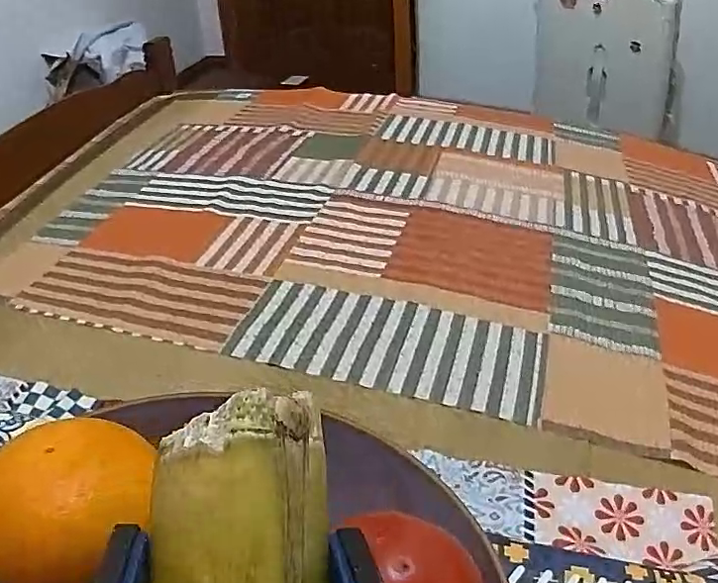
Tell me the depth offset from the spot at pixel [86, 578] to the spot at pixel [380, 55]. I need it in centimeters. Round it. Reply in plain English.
The distance from the camera to the spot at pixel [380, 55] exceeds that to the spot at pixel [86, 578] by 235 cm.
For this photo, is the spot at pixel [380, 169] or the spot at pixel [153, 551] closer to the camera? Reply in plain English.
The nearer to the camera, of the spot at pixel [380, 169] and the spot at pixel [153, 551], is the spot at pixel [153, 551].
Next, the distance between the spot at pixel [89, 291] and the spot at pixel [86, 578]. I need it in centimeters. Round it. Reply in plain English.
The direct distance between the spot at pixel [89, 291] and the spot at pixel [86, 578] works out to 56 cm.
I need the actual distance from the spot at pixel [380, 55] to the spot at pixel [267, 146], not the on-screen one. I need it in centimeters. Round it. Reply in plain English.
The estimated distance from the spot at pixel [267, 146] to the spot at pixel [380, 55] is 173 cm.
